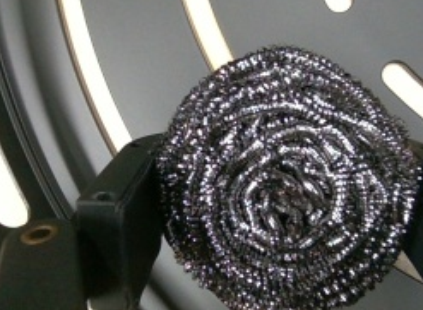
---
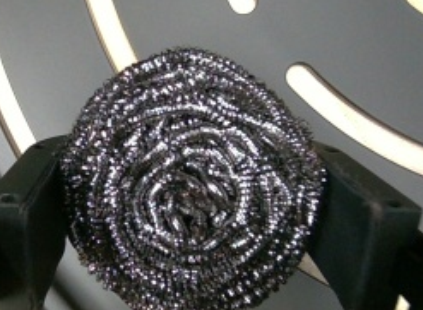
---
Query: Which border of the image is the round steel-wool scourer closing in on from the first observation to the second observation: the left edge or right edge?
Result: left edge
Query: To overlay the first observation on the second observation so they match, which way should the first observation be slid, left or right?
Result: left
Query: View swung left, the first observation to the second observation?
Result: no
